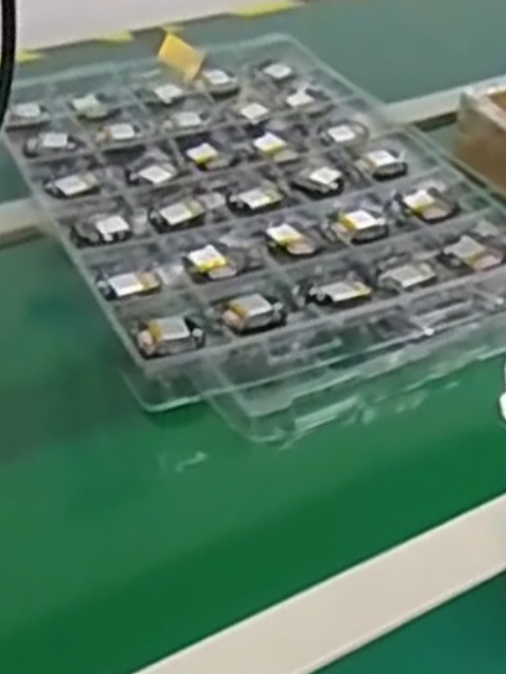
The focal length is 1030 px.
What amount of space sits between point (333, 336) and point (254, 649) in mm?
236

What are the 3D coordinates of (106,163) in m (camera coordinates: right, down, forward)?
(-0.114, -0.136, 0.828)

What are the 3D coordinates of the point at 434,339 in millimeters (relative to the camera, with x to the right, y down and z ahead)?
(116, 1, 655)

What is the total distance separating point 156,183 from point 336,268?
0.568 feet

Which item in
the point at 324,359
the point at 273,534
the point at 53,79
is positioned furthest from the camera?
the point at 273,534

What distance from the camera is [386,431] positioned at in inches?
43.09

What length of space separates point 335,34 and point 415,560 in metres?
0.937

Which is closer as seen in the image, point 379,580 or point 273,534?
point 379,580

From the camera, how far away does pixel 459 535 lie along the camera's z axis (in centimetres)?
52.3

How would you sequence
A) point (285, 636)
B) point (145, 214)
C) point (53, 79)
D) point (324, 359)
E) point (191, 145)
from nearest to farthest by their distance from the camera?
point (285, 636)
point (324, 359)
point (145, 214)
point (191, 145)
point (53, 79)

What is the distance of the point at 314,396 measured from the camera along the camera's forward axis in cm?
62.2

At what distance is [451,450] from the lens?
1098 millimetres

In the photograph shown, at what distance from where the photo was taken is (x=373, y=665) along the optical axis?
459 mm

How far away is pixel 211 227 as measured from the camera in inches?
29.87

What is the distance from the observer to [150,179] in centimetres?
80.2

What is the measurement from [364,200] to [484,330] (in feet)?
0.556

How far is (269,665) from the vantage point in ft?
1.517

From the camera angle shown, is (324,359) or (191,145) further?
(191,145)

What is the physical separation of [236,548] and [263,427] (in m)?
0.487

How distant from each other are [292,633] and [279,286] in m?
0.276

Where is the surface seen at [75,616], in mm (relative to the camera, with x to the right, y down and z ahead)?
(-170, 268, 995)

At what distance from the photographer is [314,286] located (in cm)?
68.7
